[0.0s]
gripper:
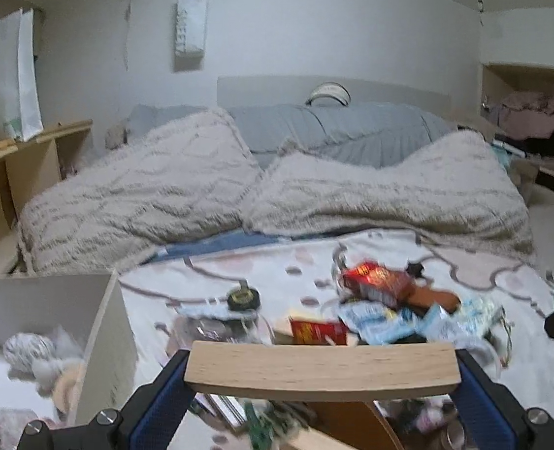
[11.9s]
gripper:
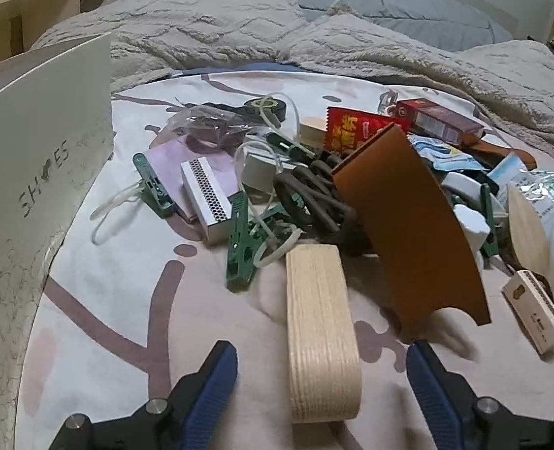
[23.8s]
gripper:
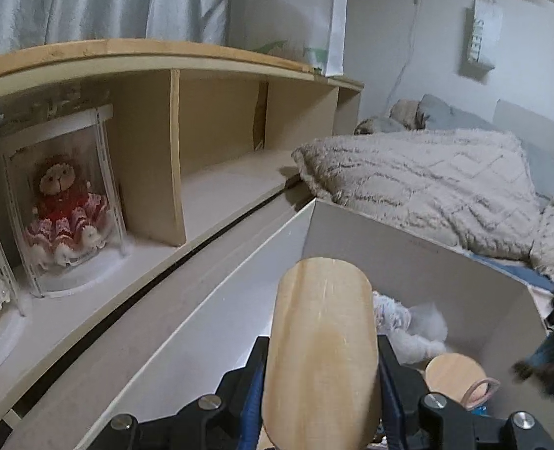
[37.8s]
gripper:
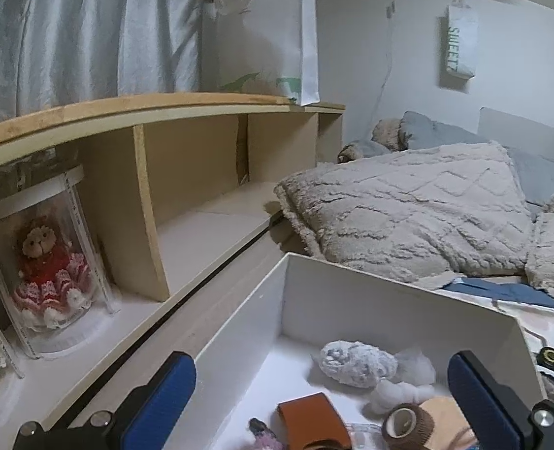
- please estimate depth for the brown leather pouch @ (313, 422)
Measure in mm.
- 202 mm
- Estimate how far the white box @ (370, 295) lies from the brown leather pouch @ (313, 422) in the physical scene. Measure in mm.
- 140 mm
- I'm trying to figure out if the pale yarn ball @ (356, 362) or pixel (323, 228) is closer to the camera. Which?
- the pale yarn ball @ (356, 362)
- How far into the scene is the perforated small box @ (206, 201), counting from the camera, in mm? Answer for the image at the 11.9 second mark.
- 182 mm
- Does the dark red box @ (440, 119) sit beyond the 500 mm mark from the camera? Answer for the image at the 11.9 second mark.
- no
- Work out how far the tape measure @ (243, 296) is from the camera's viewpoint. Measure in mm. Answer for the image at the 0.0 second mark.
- 429 mm
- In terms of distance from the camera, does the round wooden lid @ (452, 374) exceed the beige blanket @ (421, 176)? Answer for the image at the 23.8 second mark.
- no
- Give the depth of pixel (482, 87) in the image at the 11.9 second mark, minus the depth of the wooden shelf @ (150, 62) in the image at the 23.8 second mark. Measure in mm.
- 113 mm
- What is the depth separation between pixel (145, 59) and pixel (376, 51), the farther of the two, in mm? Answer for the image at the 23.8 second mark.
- 794 mm
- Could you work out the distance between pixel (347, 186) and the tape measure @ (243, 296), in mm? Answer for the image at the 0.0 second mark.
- 369 mm
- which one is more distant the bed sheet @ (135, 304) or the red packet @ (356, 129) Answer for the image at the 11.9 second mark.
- the red packet
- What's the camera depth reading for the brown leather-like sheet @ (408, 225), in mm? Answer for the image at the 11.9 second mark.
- 131 mm
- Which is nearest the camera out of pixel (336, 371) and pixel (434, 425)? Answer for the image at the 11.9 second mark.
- pixel (434, 425)
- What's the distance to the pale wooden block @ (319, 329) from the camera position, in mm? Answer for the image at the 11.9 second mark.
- 103 mm
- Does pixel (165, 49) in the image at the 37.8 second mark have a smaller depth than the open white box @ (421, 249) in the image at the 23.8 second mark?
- no
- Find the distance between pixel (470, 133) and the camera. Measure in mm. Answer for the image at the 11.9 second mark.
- 254 mm
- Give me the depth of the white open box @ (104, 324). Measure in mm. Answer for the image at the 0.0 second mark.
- 231 mm
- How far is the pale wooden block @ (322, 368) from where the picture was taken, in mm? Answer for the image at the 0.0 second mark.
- 90 mm
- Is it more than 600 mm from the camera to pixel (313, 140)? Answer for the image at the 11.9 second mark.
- no
